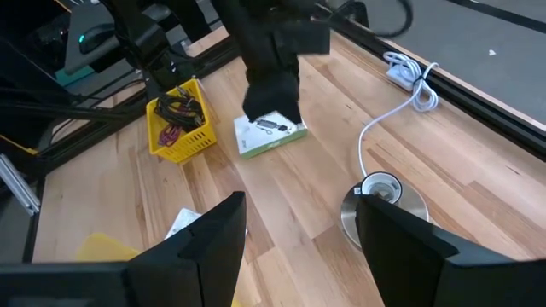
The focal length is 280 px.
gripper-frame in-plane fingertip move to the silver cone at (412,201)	14.5 centimeters to the right; 10.9 centimeters down
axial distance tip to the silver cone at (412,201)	18.8 centimeters
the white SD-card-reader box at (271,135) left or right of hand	Left
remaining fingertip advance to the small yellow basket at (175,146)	35.4 centimeters
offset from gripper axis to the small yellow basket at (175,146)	18.9 centimeters to the left; 9.7 centimeters down
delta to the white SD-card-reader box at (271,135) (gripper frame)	2.3 centimeters to the left; 7.5 centimeters down; 34.6 centimeters forward
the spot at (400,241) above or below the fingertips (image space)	Below
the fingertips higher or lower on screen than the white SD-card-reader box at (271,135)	Lower
